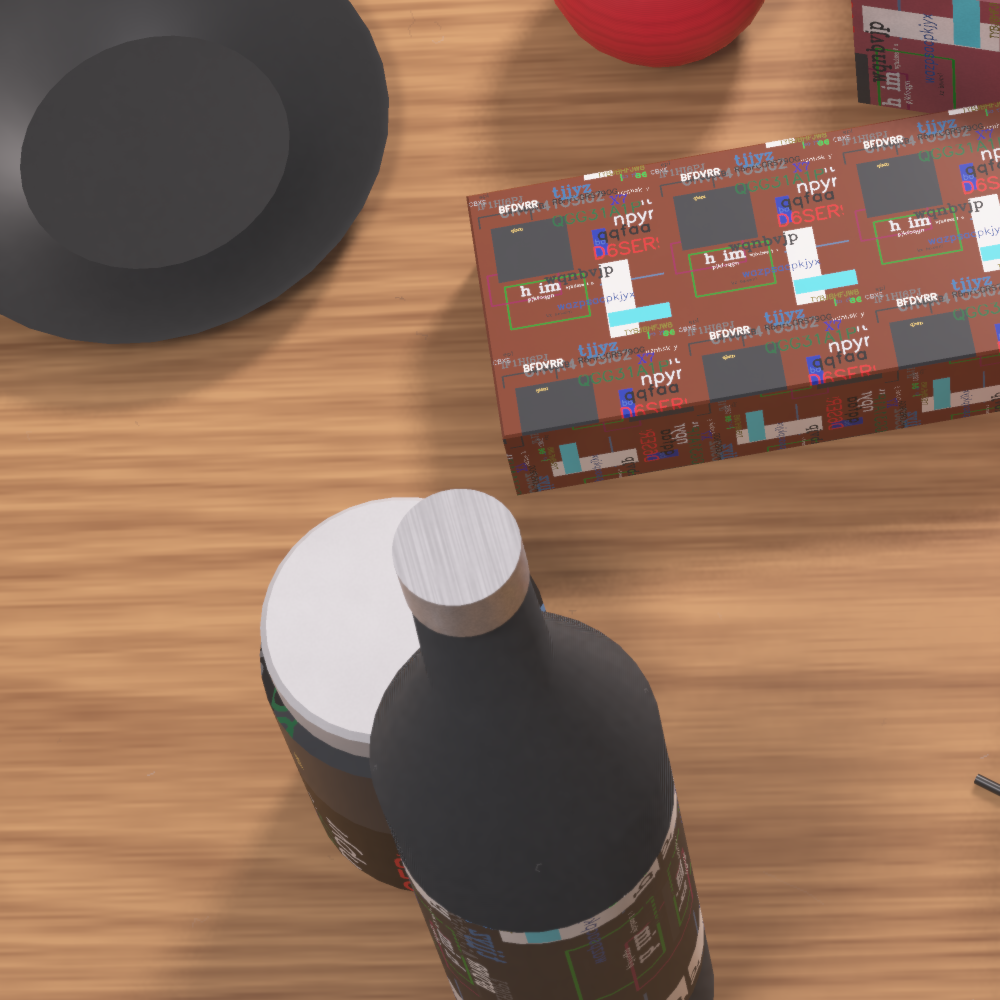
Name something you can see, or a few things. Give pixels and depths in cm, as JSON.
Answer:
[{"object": "plate", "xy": [177, 157], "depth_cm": 128.7}]

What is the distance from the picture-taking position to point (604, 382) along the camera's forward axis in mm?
1186

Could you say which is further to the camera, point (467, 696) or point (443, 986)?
point (443, 986)

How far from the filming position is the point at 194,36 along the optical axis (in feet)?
4.292

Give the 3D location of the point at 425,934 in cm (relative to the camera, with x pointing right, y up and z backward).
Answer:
(-2.3, -13.2, -115.2)

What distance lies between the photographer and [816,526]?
1199 millimetres

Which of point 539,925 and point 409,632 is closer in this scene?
point 539,925

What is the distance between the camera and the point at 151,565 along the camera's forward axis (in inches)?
48.08

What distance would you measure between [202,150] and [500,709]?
0.420 m

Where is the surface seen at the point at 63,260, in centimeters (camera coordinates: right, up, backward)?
(-14.6, 8.0, -127.1)

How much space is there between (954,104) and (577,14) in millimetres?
128

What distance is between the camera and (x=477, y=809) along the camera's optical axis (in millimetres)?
942

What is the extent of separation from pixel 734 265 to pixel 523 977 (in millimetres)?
279

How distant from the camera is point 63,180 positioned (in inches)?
50.71

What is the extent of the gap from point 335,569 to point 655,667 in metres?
0.143

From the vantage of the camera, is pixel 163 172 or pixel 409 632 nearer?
pixel 409 632

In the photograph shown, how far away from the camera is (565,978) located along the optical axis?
1020 mm

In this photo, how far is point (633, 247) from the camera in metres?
1.206
